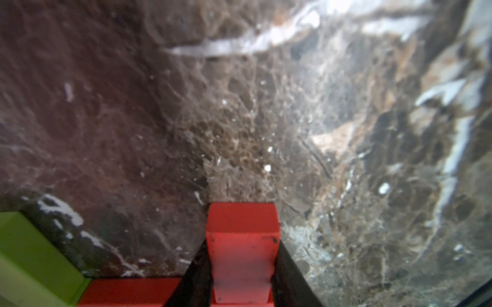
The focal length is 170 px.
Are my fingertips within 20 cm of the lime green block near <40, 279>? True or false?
true
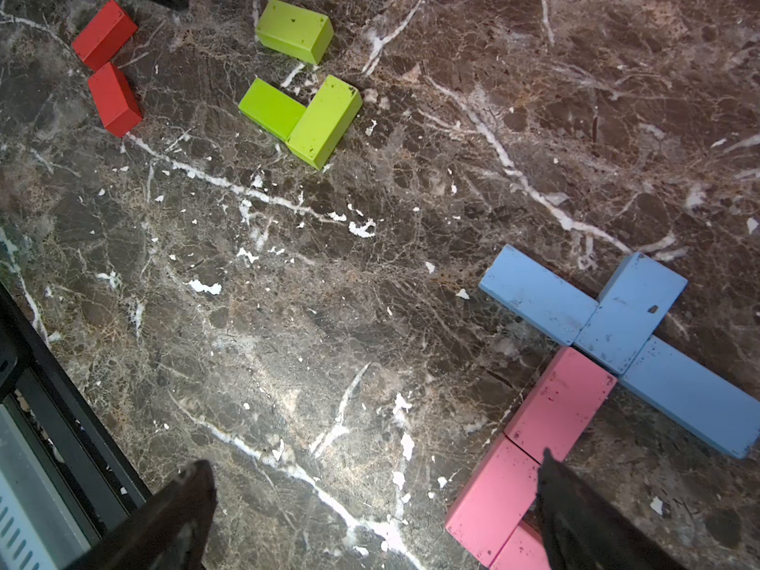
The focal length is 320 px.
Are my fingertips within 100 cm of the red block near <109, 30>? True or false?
true
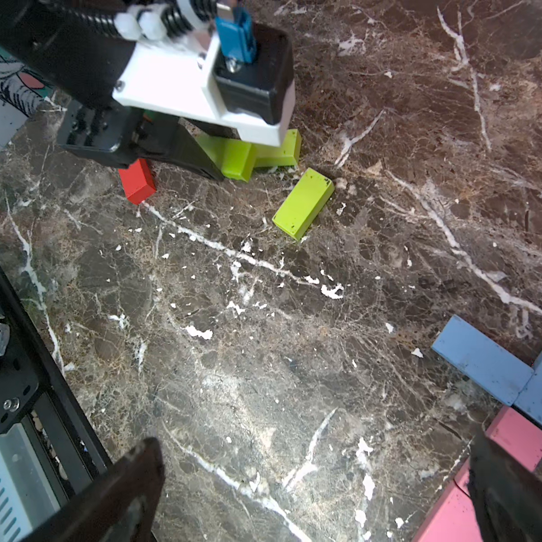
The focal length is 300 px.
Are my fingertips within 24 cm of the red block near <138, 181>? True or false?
false
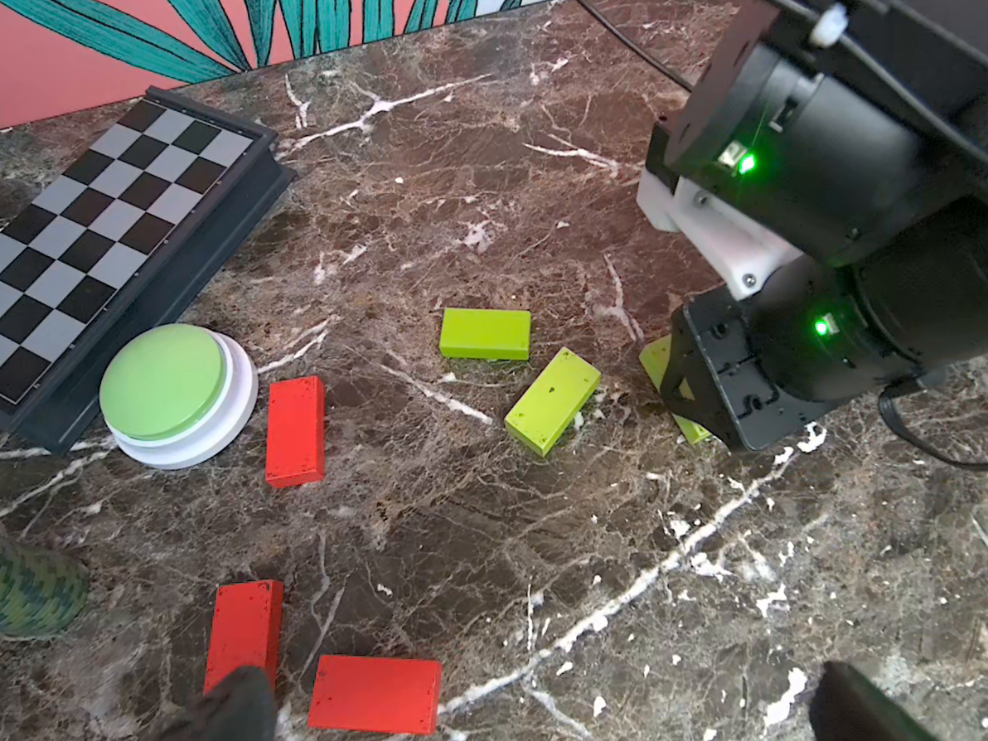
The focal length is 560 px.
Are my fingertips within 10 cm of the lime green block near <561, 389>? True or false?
false
